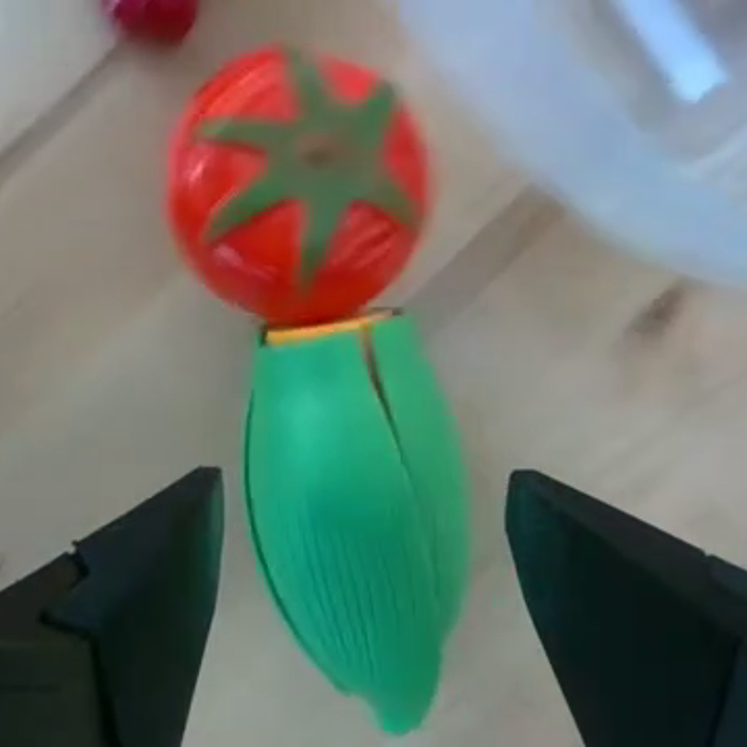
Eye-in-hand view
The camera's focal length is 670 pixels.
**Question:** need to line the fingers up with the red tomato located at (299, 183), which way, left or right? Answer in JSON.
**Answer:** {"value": "left"}

